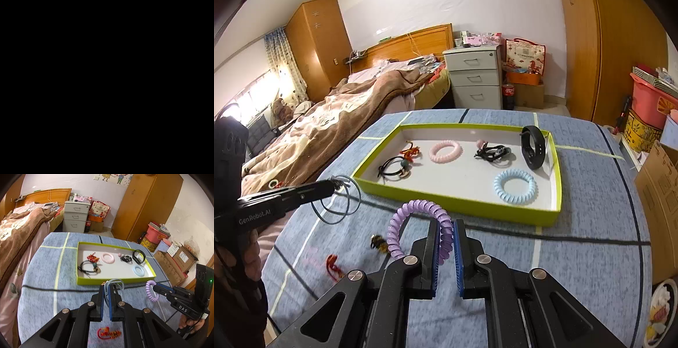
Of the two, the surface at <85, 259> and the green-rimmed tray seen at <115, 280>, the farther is the surface at <85, 259>.
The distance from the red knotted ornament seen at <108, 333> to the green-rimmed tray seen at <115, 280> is 11.7cm.
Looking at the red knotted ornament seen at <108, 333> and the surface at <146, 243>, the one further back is the surface at <146, 243>.
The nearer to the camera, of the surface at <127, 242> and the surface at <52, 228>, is the surface at <127, 242>.
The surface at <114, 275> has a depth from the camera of 25.3cm.
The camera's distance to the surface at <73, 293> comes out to 17.5cm.
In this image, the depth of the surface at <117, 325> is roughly 15.2cm.
